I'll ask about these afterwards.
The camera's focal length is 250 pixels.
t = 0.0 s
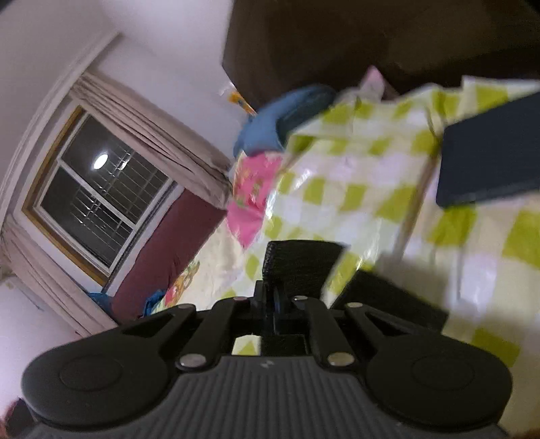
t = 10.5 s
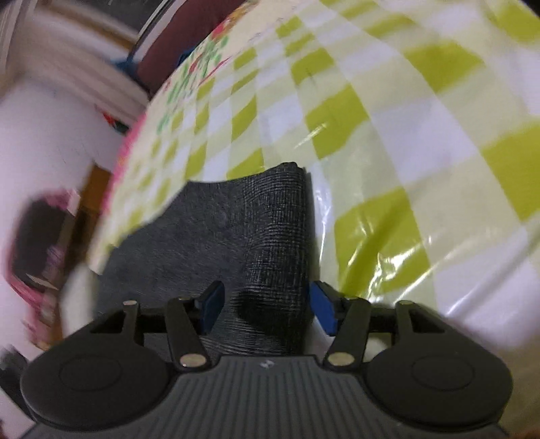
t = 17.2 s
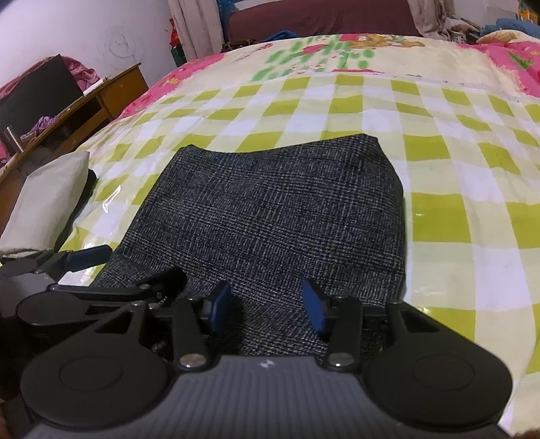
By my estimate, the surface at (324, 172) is 18 centimeters from the camera.
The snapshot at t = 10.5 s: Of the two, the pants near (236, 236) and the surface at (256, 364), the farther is the pants near (236, 236).
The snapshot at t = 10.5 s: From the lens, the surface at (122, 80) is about 177 centimeters away.
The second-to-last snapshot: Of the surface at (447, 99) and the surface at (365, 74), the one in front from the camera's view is the surface at (447, 99).
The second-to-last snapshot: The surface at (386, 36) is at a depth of 18 centimeters.
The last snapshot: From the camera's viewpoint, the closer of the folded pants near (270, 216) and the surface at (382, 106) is the folded pants near (270, 216).
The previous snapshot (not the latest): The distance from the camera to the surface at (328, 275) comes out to 14 centimeters.
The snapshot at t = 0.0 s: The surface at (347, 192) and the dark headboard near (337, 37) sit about 40 centimeters from each other.
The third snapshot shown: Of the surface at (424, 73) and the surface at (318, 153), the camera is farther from the surface at (424, 73).
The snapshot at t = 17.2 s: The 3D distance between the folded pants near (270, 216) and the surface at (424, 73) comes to 54 centimeters.
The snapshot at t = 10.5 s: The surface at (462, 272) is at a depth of 9 centimeters.
